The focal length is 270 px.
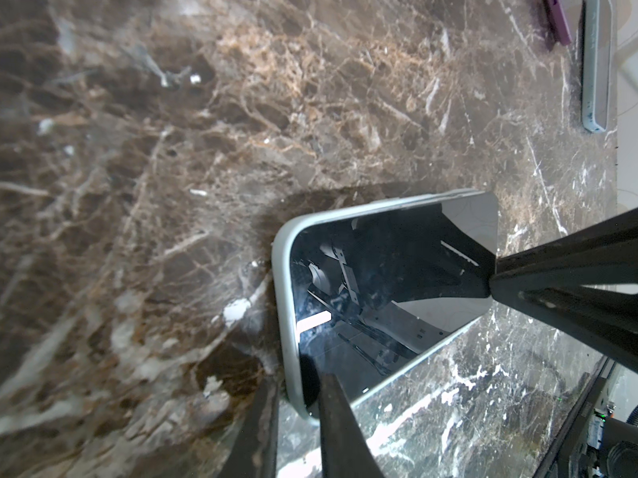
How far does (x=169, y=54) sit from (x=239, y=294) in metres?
0.071

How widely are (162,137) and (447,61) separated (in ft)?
0.551

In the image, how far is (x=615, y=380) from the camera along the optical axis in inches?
17.91

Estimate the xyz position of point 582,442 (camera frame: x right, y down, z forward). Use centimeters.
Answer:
(29.4, 21.4, 32.5)

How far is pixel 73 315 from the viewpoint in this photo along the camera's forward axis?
63 mm

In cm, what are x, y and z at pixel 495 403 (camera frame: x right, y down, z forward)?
(13.4, 11.8, 21.6)

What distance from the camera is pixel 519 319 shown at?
0.792ft

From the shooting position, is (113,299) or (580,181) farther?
(580,181)

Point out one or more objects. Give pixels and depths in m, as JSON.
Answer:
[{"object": "dark screen", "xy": [375, 290], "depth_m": 0.115}]

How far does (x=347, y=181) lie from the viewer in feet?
0.390

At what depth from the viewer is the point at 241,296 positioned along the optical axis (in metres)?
0.090

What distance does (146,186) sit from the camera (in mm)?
72

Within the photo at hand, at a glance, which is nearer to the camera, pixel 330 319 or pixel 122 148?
pixel 122 148

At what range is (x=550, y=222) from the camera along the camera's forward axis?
11.29 inches

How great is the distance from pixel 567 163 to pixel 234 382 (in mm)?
395

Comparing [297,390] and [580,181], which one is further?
[580,181]

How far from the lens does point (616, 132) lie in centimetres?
47.2

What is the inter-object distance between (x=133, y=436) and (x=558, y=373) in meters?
0.405
